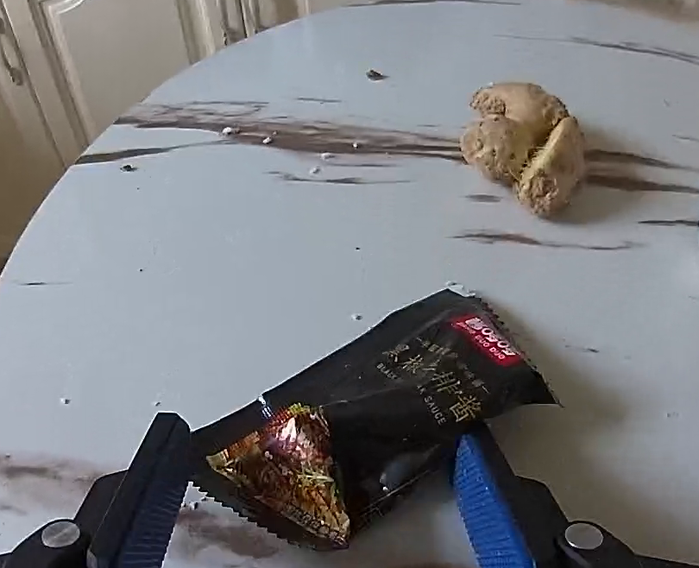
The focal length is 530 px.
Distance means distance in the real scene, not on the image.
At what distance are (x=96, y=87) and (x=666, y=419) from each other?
896 mm

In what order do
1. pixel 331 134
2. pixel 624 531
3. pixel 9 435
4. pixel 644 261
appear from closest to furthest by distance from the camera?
pixel 624 531 < pixel 9 435 < pixel 644 261 < pixel 331 134

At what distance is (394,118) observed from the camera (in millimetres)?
233

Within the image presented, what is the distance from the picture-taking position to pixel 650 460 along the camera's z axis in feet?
0.395

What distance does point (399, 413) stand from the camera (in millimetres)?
113

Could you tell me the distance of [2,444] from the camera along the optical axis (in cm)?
12.9

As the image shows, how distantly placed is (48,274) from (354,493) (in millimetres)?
139

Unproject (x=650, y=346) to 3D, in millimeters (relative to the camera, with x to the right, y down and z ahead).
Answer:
(92, 19, 145)

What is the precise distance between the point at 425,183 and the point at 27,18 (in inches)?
31.81

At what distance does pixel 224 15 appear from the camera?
0.691 m

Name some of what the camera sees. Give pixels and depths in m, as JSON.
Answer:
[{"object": "black sauce packet", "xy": [387, 423], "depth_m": 0.112}, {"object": "table", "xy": [231, 250], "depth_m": 0.179}]

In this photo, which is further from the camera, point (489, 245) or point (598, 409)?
point (489, 245)

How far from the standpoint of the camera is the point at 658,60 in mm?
291

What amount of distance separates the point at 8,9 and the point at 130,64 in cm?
24.2

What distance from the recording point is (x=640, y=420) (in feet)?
0.422

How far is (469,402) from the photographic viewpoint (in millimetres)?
116

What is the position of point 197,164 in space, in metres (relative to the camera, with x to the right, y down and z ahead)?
(-0.063, -0.050, 0.215)

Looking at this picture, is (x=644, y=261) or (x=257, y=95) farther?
(x=257, y=95)
